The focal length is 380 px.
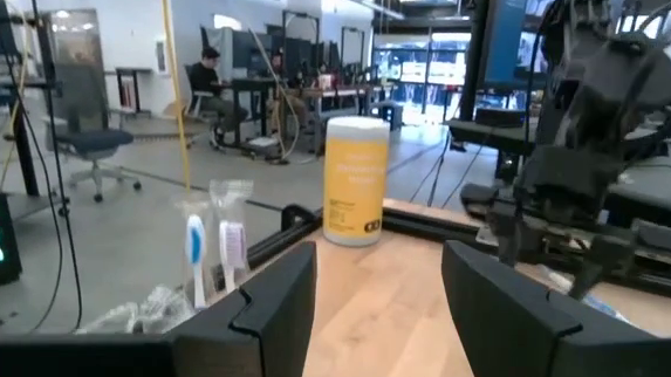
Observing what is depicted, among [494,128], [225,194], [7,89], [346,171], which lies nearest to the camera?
[225,194]

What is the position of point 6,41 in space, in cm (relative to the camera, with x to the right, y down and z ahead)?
(-210.0, -93.9, 243.9)

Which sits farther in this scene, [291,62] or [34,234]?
[291,62]

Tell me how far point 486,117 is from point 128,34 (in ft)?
18.809

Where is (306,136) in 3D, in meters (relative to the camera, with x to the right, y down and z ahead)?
(-0.402, -0.721, 5.265)

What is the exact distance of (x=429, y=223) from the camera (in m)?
0.745

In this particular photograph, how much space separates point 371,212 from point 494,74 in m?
0.718

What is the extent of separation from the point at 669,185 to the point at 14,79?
122.84 inches

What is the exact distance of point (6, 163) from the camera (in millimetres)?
2699

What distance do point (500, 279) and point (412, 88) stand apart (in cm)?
595.7

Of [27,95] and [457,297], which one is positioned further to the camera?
[27,95]

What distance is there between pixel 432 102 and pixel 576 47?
214.37 inches

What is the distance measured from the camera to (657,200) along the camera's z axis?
780 millimetres

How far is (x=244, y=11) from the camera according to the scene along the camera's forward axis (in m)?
5.703

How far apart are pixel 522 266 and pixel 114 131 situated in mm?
3564

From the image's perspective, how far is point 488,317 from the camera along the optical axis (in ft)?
0.258

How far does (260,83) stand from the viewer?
486.5 centimetres

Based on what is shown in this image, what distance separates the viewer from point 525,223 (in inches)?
13.64

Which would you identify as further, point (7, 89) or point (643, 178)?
point (7, 89)

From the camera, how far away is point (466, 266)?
8.8 cm

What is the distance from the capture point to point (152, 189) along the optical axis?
3.537 metres

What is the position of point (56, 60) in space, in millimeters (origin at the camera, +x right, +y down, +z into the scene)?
(-2072, -954, 2829)

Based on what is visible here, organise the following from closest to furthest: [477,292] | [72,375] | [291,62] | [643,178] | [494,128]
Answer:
[72,375], [477,292], [643,178], [494,128], [291,62]
